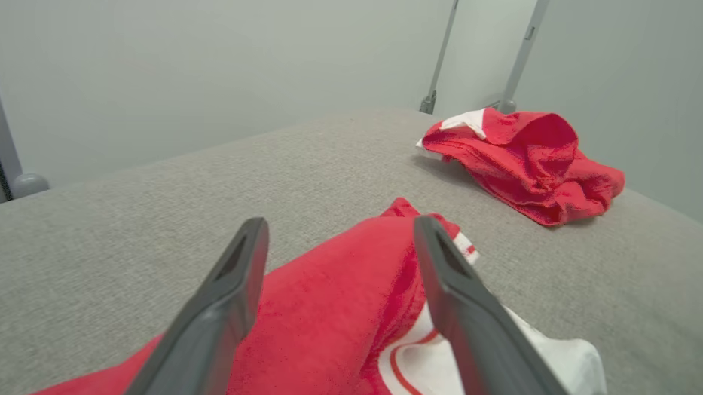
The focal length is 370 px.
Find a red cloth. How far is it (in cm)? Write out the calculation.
Pixel: (527, 164)
Edge pixels: (470, 117), (605, 210)
Size in the image = √((605 − 470)² + (210 − 117)²) = 164 px
Actual size ≈ 14.3 cm
Depth = focal length × actual size ÷ size in the image = 370 × 14.3 ÷ 164 = 32.3 cm
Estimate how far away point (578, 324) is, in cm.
20.7
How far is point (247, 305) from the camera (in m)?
0.08
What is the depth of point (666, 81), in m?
0.87
